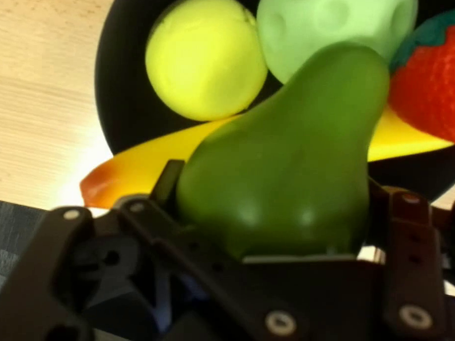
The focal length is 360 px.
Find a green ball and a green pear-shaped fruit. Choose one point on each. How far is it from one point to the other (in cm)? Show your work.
Green ball: at (312, 17), depth ≈ 14.6 cm
Green pear-shaped fruit: at (272, 192), depth ≈ 11.0 cm
Offset in the image plane ≈ 7.2 cm
Depth offset = 14.6 − 11.0 = 3.6 cm
Total distance = √(offset in the image plane² + depth offset²) = √(7.2² + 3.6²) = 8.0 cm
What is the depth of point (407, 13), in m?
0.149
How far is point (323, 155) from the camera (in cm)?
11.7
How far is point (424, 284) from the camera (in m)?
0.076
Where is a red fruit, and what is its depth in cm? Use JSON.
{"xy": [452, 86], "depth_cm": 13.2}
